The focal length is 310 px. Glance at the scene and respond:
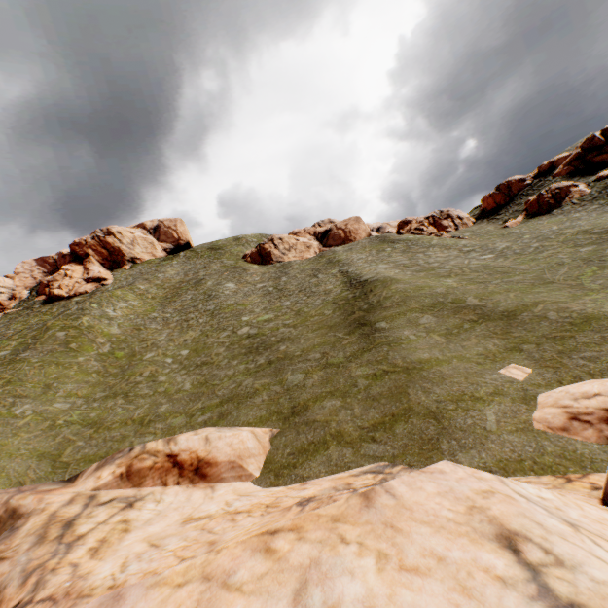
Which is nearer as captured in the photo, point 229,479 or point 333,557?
point 333,557

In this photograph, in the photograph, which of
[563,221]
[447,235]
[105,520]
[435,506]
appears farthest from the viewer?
[447,235]

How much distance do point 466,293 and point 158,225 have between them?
260ft

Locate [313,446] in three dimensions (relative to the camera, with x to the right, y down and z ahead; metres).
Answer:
(0.37, 5.46, 11.90)

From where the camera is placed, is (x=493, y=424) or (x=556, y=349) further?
(x=556, y=349)

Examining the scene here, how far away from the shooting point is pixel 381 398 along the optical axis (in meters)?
13.0

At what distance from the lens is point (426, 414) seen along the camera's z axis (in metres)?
11.1

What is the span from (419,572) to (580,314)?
55.2ft

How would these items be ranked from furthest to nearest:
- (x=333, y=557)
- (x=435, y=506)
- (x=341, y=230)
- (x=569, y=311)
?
(x=341, y=230)
(x=569, y=311)
(x=435, y=506)
(x=333, y=557)

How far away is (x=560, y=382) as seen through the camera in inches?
437

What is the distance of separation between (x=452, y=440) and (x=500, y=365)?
5.24m

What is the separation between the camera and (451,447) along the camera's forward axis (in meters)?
9.45

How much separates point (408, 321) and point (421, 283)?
6390mm

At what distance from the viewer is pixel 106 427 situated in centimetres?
1892

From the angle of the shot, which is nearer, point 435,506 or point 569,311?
point 435,506

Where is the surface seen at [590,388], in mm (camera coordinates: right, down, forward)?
(9126, 2695, 9833)

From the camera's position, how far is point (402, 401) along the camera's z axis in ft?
40.3

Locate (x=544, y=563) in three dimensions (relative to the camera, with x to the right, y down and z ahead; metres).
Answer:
(1.97, 2.13, 2.52)

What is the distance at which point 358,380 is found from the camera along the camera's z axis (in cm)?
1497

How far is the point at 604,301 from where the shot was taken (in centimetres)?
1496

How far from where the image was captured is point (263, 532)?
3260mm

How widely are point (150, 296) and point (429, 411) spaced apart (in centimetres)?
4632

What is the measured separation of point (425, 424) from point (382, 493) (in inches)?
321
